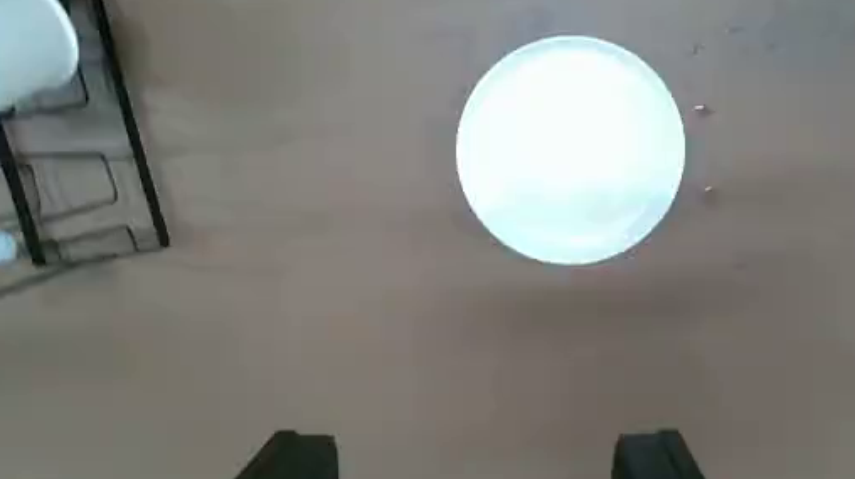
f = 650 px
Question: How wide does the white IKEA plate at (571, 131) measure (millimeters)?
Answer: 183 mm

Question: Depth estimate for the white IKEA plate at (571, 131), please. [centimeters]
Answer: 53 cm

